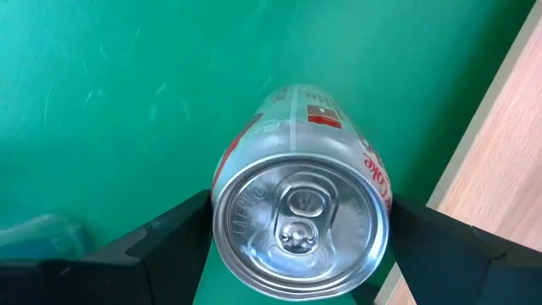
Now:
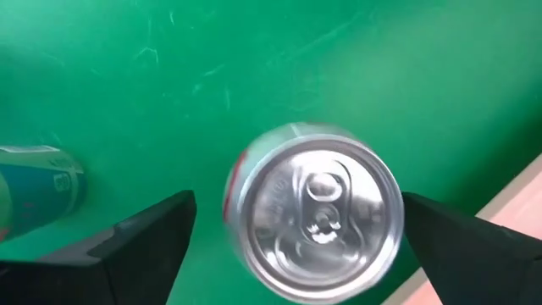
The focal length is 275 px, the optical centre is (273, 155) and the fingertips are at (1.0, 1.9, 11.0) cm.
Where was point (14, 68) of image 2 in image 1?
out of view
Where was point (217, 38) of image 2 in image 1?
[152, 54]
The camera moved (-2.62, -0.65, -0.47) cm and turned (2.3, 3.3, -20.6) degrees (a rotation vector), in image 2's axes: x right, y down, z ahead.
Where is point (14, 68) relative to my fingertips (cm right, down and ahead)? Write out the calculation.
In image 1: out of view, so can't triangulate
Depth by eye ≈ 18.5 cm
Right of the camera ≈ -17.6 cm
Down from the camera ≈ -5.9 cm
Offset = (right, down, depth) - fingertips = (-17.6, -5.9, 18.5) - (1.0, 1.9, 11.0) = (-18.6, -7.8, 7.5) cm
Would the fingertips close on that exact spot? no
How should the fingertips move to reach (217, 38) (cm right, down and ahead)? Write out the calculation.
In image 1: (152, 54)
Lens distortion: small
With the camera's turn undone = (152, 54) rotated by (-2.3, -3.3, 20.6) degrees = (177, 25)
Shift in x = 177 - 217 = -40 px
Pixels from centre = 177 - 273 = -96 px
Depth = (focal length × move right - pixels from centre × move ahead) / shift = (275 × (-2.62) - (-96) × (-0.47)) / (-40) = (-720.5 - 45.12) / (-40) = -765.62 / (-40) = 19.1 cm
Right of the camera = (x - centre x) × depth / focal length = (217 - 273) × 19.1 / 275 = -3.9 cm
Down from the camera = (y - centre y) × depth / focal length = (38 - 155) × 19.1 / 275 = -8.1 cm
Offset = (right, down, depth) - fingertips = (-3.9, -8.1, 19.1) - (1.0, 1.9, 11.0) = (-4.9, -10.0, 8.1) cm
Would the fingertips close on that exact spot? no
